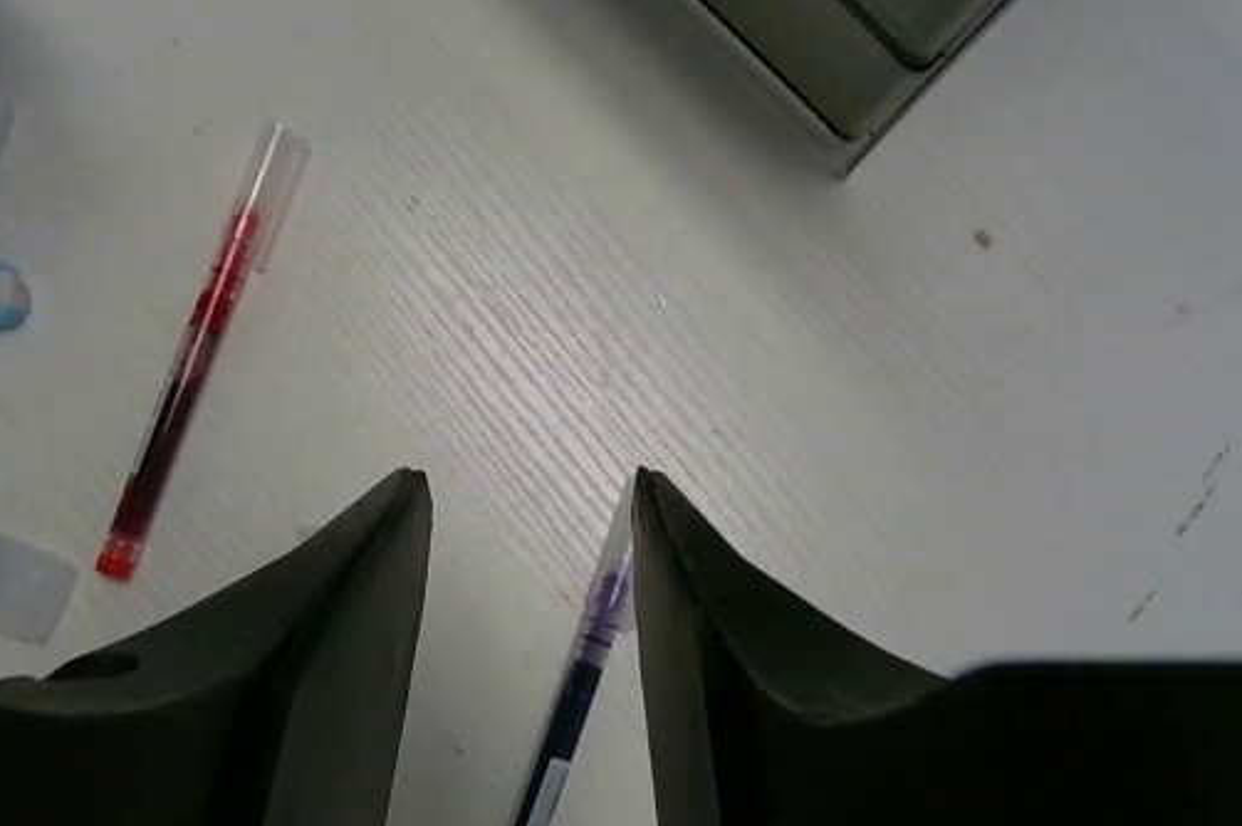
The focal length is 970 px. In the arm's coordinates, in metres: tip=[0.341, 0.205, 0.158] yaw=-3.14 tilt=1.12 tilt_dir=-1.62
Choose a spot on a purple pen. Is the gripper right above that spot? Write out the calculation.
Purple pen: at (570, 730)
Going straight down, the gripper lands at: (499, 554)
Gap right in the picture ≈ 0.021 m
Gap up in the picture ≈ -0.050 m
Picture right, in the arm's axes = (cos(yaw), sin(yaw)) = (cos(-3.14), sin(-3.14)) = (-1.000, -0.002)
Picture up, in the arm's axes = (-sin(yaw), cos(yaw)) = (0.002, -1.000)
Move = gap right · picture right + gap up · picture up = 0.021 · (-1.000, -0.002) + (-0.050) · (0.002, -1.000) = (-0.021, 0.050) m
Goal = tip + move = (0.341, 0.205) + (-0.021, 0.050) = (0.320, 0.255) m
Length of the move = √((-0.021)² + 0.050²) = 0.054 m
Lined up (within 0.02 m)? 0.054 ≥ 0.02, so no
